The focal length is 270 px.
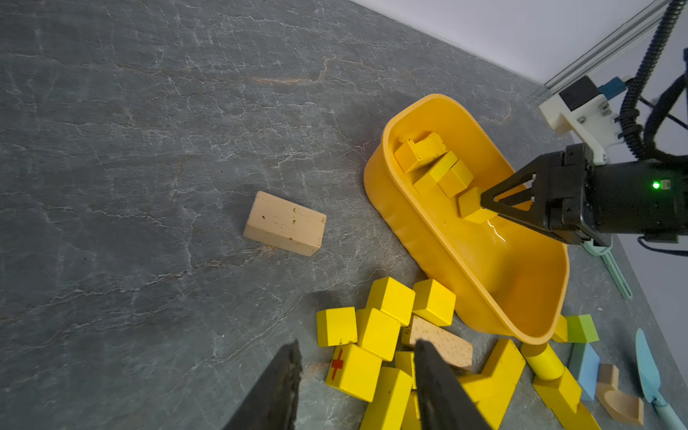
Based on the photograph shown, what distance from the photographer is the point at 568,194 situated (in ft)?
0.673

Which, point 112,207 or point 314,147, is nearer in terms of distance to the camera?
point 112,207

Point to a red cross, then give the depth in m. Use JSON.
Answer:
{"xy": [337, 364], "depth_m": 0.209}

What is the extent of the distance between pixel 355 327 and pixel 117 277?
170 mm

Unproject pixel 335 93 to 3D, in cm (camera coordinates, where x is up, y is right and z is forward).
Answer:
(14.0, -1.0, 32.5)

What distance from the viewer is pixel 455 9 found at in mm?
460

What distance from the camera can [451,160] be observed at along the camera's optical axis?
323mm

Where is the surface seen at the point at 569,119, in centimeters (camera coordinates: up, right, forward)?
(8.4, 21.1, 24.1)

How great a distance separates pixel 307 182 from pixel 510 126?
1.422 feet

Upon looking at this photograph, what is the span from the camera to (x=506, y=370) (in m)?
0.274

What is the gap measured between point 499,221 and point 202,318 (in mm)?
343

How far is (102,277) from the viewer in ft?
0.597

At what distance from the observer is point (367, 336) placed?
8.29 inches

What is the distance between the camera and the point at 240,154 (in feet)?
0.815

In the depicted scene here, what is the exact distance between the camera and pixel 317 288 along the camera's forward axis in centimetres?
23.7

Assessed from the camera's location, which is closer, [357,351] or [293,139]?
[357,351]

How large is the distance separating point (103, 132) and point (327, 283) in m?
0.209

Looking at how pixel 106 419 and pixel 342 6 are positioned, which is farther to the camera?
pixel 342 6
